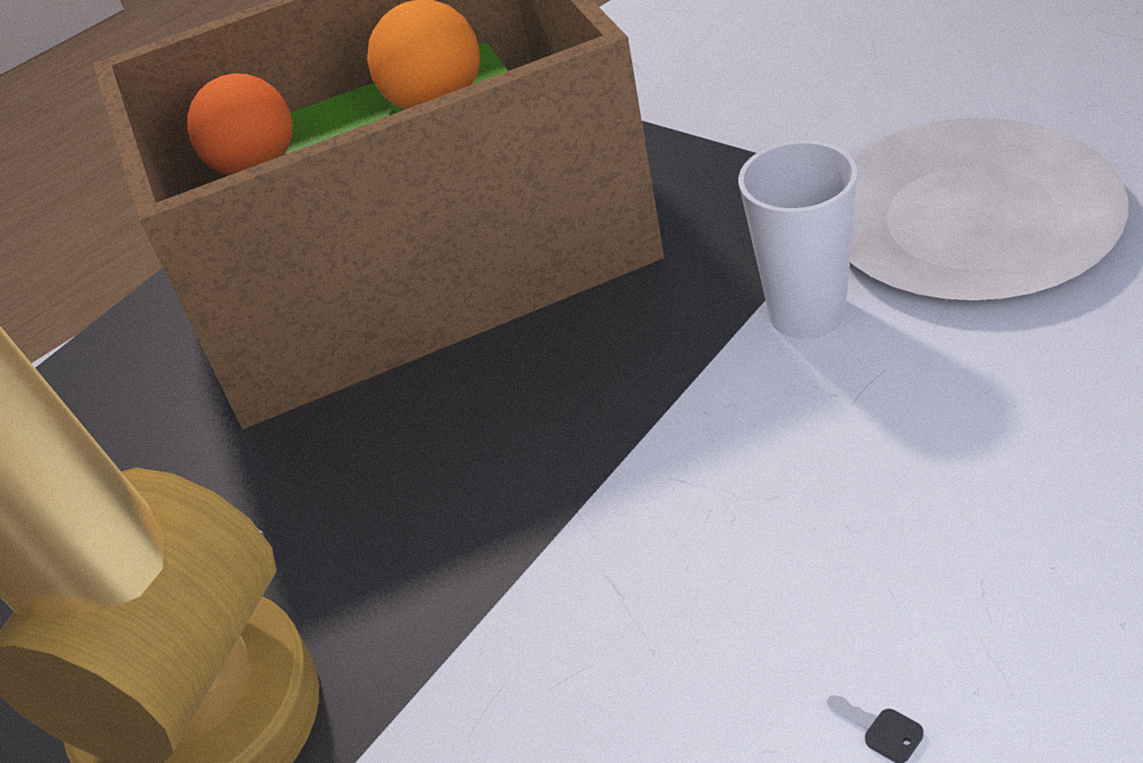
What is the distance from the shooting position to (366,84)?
0.977m

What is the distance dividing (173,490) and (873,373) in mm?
409

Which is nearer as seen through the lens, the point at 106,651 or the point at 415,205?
the point at 106,651

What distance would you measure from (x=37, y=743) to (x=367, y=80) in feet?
1.619

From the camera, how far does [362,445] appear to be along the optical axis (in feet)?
2.791

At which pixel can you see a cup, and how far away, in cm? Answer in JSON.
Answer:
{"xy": [802, 236], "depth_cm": 78.3}

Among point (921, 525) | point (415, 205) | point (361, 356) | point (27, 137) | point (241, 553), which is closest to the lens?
point (241, 553)

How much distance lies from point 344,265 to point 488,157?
10.9 cm

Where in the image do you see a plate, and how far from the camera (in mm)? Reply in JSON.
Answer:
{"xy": [983, 208], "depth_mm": 902}

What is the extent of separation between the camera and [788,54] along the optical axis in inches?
42.52

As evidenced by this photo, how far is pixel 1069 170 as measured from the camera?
90.4cm

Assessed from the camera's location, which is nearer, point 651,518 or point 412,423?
point 651,518

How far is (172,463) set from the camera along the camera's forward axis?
0.869m

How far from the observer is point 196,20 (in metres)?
2.785

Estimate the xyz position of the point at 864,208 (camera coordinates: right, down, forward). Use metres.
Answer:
(0.195, -0.115, 0.913)

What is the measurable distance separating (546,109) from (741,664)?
34.6 cm

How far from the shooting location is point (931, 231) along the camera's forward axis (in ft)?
2.934

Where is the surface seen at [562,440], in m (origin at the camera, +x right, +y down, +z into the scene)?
(-0.006, 0.036, 0.824)

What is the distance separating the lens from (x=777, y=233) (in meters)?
0.787
